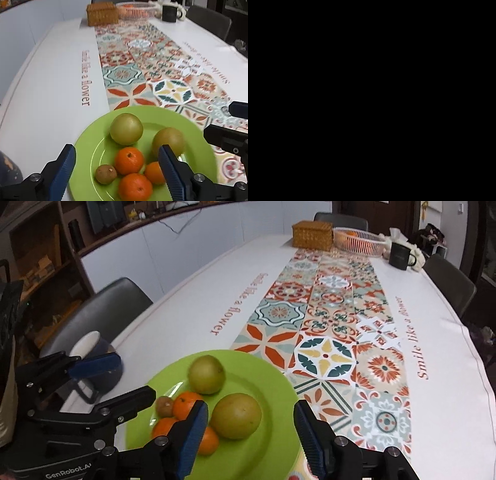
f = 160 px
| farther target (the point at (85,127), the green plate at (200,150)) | point at (85,127) |
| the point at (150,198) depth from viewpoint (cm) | 17.9 |
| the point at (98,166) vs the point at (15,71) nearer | point at (98,166) |
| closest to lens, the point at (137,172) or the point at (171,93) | point at (137,172) |
